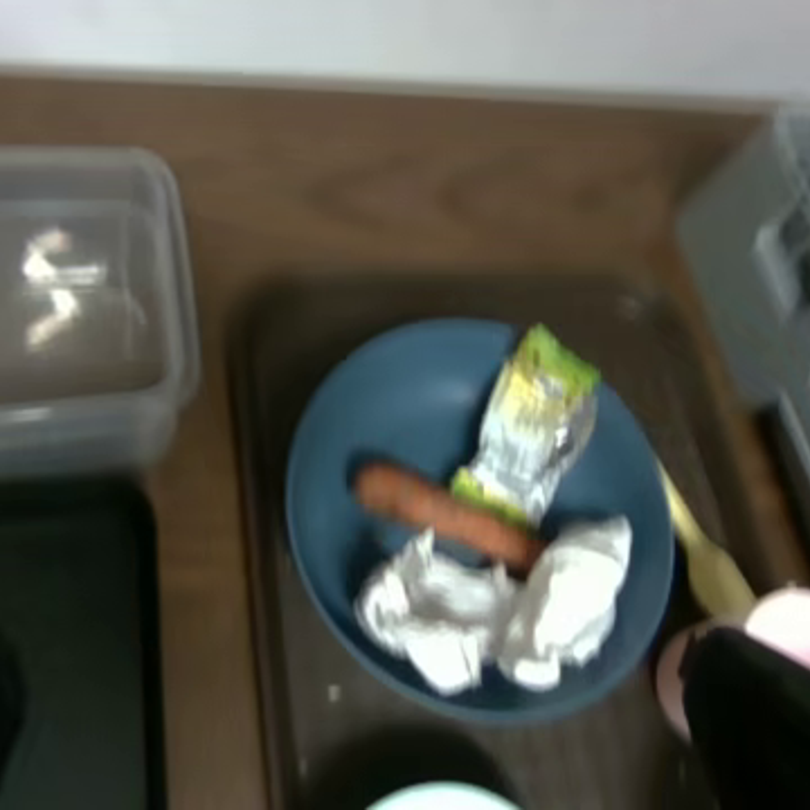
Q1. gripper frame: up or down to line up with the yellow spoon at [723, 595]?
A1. Down

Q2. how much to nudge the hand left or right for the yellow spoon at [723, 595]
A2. 21 cm right

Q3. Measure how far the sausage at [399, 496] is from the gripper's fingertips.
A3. Approximately 28 cm

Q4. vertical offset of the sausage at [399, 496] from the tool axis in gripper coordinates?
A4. 13 cm down

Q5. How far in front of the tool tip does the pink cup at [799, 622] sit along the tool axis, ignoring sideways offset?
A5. Approximately 19 cm

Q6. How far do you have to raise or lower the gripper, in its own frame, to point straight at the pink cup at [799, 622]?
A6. 17 cm down

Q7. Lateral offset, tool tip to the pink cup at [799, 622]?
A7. 21 cm right

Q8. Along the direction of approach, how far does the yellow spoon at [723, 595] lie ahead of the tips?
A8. Approximately 25 cm

